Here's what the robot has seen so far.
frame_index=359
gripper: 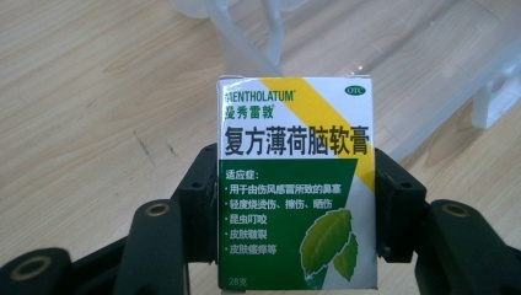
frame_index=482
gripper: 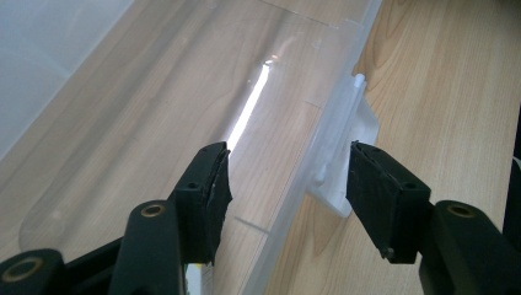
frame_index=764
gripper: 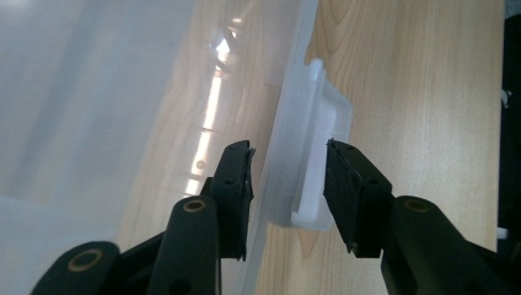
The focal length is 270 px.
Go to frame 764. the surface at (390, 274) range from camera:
7cm.
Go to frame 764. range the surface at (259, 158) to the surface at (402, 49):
14cm.
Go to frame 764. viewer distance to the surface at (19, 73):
20cm.
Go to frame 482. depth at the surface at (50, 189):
22cm.
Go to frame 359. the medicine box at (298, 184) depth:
8cm.
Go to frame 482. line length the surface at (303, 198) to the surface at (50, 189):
21cm.
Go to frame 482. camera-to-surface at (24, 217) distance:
21cm.
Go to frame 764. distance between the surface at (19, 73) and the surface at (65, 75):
4cm.
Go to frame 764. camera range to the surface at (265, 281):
18cm.
